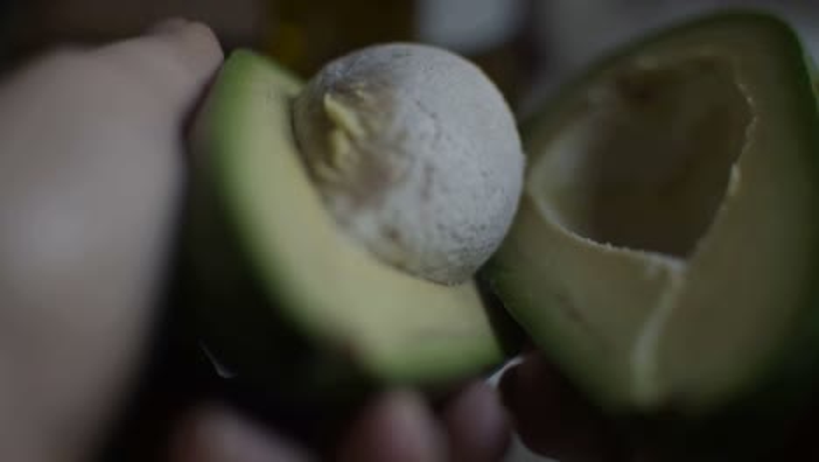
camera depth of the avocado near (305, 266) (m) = 0.328
